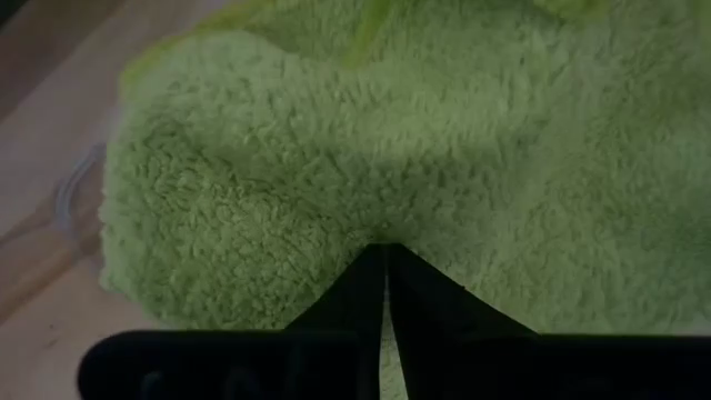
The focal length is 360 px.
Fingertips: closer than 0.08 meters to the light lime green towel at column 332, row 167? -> Yes
